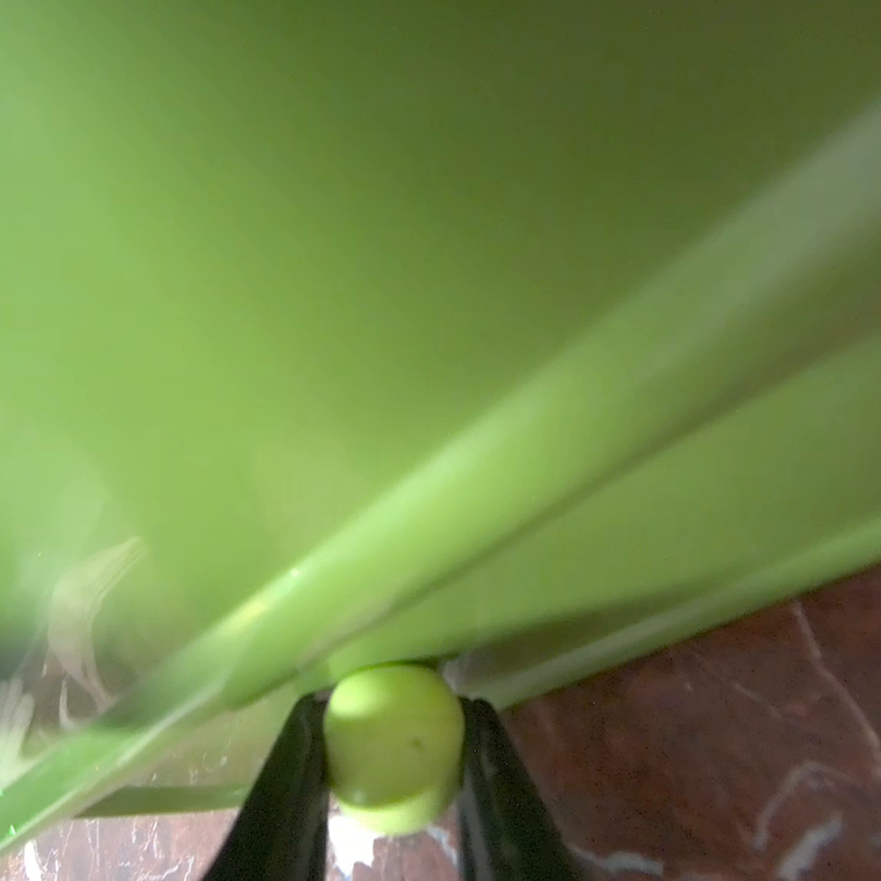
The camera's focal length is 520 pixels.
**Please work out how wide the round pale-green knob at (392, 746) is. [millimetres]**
about 21 millimetres

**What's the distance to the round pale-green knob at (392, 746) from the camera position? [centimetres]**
about 7.7 centimetres

